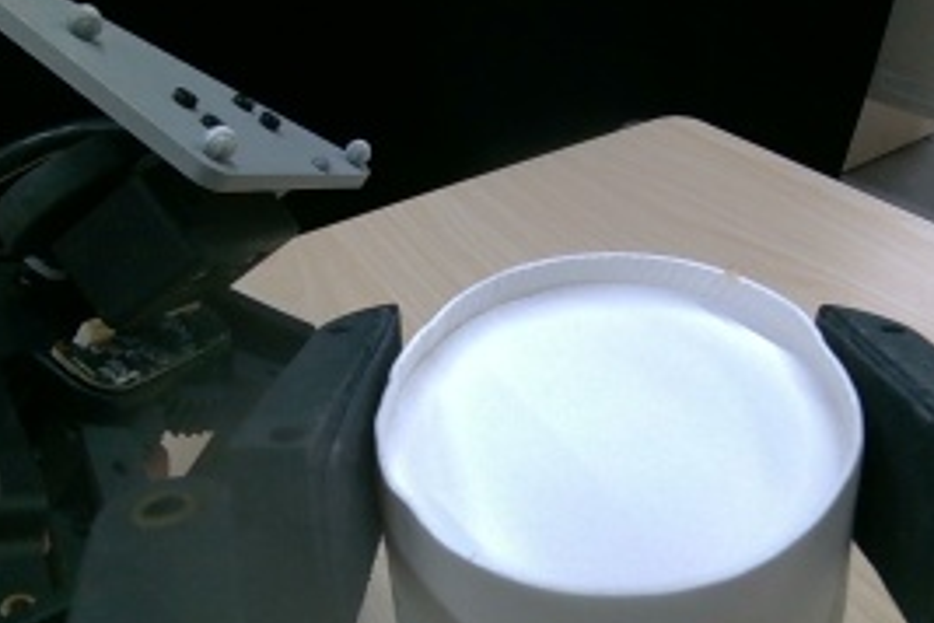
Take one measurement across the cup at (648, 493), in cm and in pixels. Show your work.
Physical span ≈ 4.7 cm
Edges: (383, 493), (851, 493)
Apparent span = 851 − 383 = 468 px
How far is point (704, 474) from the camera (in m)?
0.079
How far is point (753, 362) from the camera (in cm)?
9.2
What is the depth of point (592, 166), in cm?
56.6
